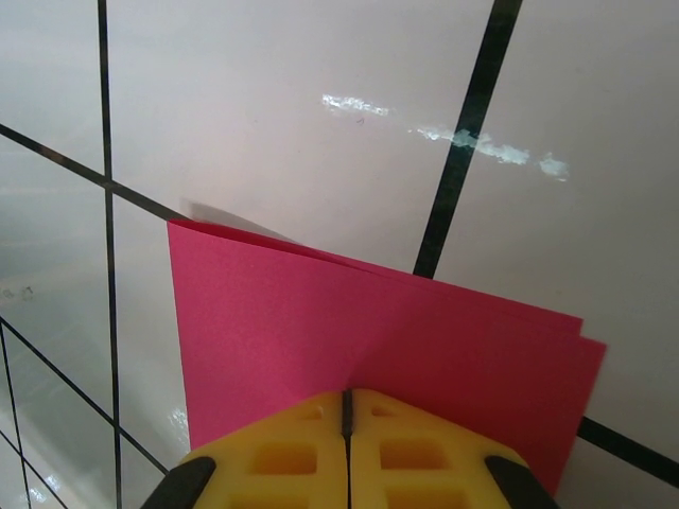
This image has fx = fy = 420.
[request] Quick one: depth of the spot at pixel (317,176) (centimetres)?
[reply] 8.4cm or so.
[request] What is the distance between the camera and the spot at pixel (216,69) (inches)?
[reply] 3.6in from the camera.
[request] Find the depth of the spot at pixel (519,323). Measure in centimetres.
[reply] Close to 6.9cm.
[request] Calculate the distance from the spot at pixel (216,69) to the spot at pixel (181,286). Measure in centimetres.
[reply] Close to 5.4cm.
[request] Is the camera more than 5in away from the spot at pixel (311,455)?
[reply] no
